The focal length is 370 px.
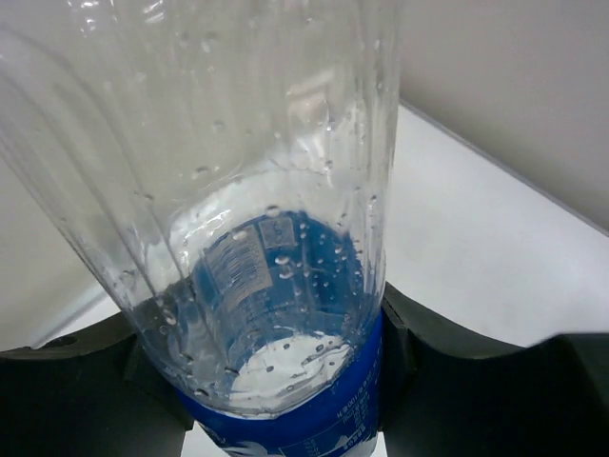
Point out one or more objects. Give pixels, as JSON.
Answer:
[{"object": "bottle", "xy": [266, 286]}]

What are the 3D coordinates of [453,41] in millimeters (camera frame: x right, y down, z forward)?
(298, -390, 748)

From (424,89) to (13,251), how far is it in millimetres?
823

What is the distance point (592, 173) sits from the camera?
724 mm

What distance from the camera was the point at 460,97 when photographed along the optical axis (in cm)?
81.0

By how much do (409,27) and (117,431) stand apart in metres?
0.90

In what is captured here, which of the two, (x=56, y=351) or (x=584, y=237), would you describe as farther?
(x=584, y=237)

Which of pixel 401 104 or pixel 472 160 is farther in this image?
pixel 401 104

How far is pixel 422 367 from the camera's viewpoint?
0.236ft

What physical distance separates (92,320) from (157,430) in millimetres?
491

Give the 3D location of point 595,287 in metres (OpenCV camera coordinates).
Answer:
(0.502, 0.093, 0.640)

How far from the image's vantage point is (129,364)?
0.07 meters

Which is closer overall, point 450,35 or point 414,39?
point 450,35

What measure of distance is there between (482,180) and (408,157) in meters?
0.15

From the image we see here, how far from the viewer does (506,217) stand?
0.69m

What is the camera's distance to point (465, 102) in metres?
0.81

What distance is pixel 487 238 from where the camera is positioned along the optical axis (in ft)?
2.17

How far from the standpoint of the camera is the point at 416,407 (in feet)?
0.25
